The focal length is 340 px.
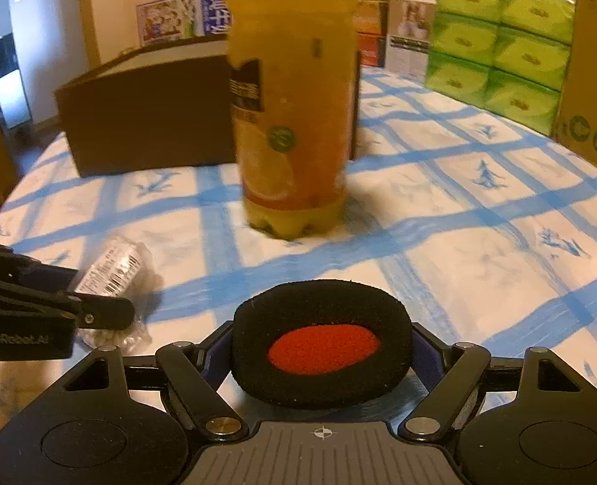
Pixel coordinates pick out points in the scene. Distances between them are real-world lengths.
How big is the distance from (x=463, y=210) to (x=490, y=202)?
39 millimetres

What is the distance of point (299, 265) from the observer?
0.761 ft

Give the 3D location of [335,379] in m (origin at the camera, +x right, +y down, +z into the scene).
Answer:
(0.013, 0.052, 0.121)

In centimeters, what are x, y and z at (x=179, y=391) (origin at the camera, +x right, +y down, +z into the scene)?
(-3.1, 3.7, 7.6)

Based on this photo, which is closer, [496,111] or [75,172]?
[75,172]

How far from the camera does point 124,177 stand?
34.7 cm

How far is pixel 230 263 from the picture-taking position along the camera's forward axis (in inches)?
9.33

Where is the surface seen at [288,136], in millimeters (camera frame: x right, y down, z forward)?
(-7, -67, 206)

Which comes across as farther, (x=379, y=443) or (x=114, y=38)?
(x=114, y=38)

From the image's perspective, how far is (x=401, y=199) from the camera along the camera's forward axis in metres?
0.286

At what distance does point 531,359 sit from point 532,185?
307mm

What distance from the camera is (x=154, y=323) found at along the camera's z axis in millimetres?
197

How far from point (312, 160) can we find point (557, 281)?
20.2 cm

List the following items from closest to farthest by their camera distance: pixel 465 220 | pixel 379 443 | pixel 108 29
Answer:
pixel 379 443 → pixel 465 220 → pixel 108 29

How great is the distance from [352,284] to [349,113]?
5.03 inches

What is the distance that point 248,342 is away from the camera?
136mm

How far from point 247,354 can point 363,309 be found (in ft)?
0.178

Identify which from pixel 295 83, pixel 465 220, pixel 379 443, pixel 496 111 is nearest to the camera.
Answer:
pixel 379 443

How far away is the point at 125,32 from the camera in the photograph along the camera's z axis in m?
1.323

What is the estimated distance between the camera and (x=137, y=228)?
0.274 metres

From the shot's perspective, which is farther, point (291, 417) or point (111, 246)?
point (111, 246)

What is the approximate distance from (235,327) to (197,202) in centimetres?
18.5

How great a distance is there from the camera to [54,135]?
7.165 feet
